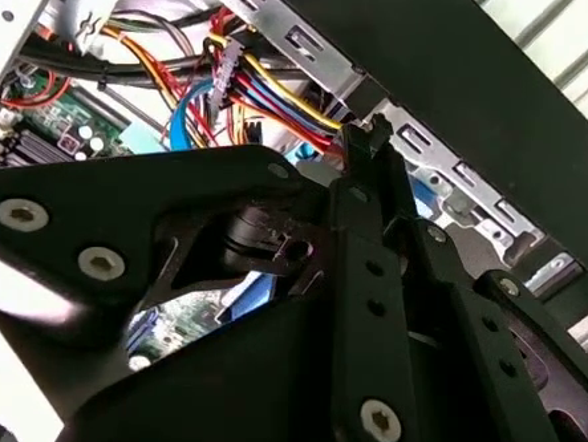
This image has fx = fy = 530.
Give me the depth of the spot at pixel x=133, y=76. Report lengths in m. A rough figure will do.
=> 0.28 metres
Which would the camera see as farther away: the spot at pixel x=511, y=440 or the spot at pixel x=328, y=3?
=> The spot at pixel x=328, y=3
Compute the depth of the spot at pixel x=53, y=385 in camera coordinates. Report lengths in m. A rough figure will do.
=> 0.07 metres
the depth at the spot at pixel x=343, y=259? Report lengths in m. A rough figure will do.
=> 0.09 metres
